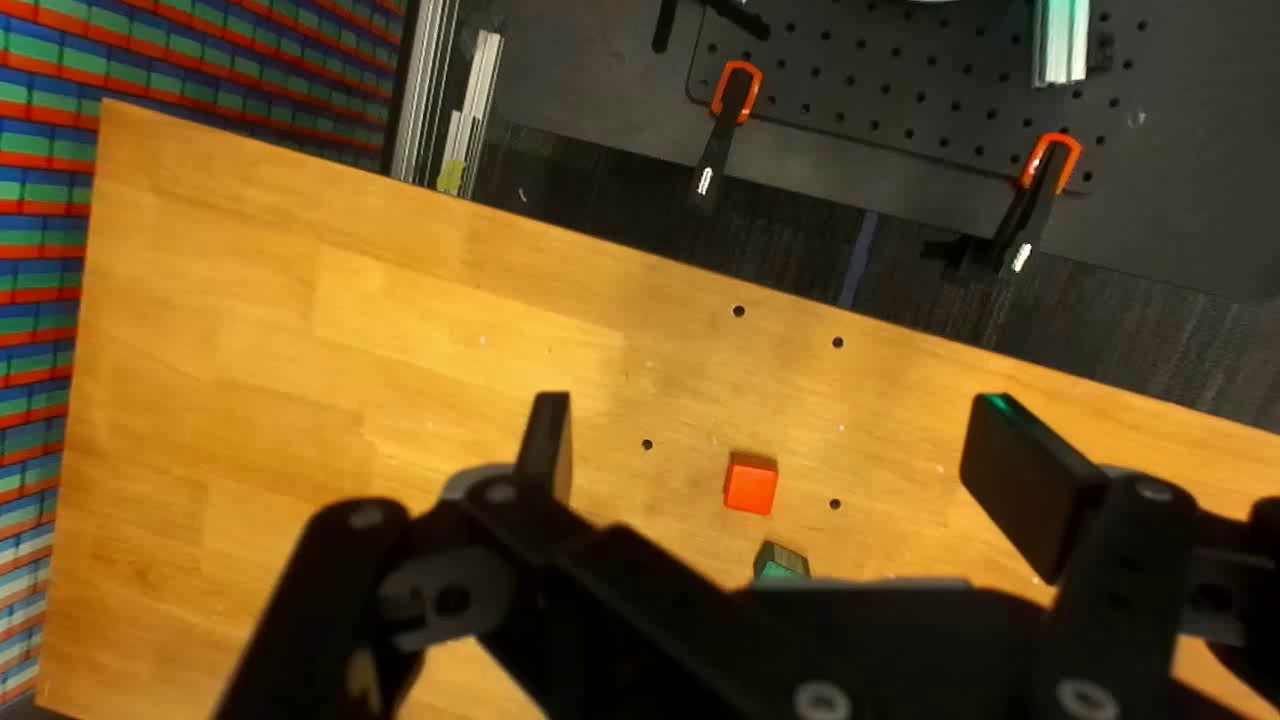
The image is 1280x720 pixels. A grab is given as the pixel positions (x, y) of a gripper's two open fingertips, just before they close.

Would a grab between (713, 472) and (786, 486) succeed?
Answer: Yes

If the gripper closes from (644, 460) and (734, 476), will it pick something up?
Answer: No

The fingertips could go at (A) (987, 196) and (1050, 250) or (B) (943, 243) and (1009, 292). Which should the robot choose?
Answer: A

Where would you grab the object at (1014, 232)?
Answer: [[973, 205], [1064, 220]]

